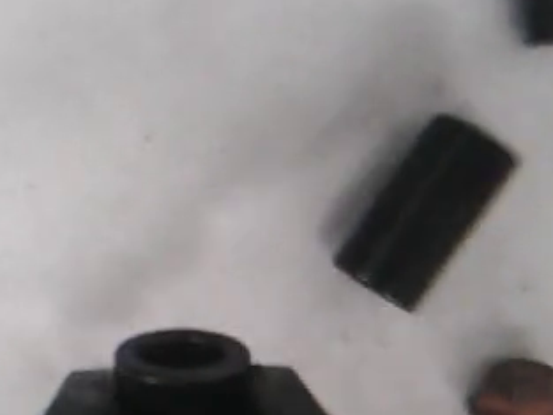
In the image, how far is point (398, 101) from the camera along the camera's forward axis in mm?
202

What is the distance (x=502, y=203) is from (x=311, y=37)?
6.2 cm

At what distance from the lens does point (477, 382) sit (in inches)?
8.58

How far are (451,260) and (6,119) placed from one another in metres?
0.108

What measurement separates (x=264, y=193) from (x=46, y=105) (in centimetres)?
5.2

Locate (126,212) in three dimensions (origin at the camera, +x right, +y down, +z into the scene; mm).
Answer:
(-32, 1, 187)

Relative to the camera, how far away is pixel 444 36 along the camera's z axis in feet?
0.664

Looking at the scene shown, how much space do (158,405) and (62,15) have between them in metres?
0.101

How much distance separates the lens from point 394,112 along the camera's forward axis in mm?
202

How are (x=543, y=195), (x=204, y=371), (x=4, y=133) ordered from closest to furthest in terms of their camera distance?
(x=204, y=371) < (x=4, y=133) < (x=543, y=195)

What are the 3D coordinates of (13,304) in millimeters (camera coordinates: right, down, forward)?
(-56, 21, 182)

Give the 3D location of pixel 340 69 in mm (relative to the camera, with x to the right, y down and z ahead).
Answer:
(14, -31, 196)

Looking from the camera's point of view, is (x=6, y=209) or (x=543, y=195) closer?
(x=6, y=209)

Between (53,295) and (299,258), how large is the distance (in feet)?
0.183

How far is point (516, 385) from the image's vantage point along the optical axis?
21.1cm

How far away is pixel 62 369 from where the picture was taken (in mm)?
186

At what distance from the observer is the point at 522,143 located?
8.40 inches

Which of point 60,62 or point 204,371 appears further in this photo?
point 60,62

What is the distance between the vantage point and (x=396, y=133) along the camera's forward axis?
203 mm

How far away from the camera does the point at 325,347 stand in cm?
20.5

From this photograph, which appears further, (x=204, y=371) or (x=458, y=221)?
(x=458, y=221)

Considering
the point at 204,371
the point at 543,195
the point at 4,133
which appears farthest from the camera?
the point at 543,195

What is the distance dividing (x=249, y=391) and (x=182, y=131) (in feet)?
0.298
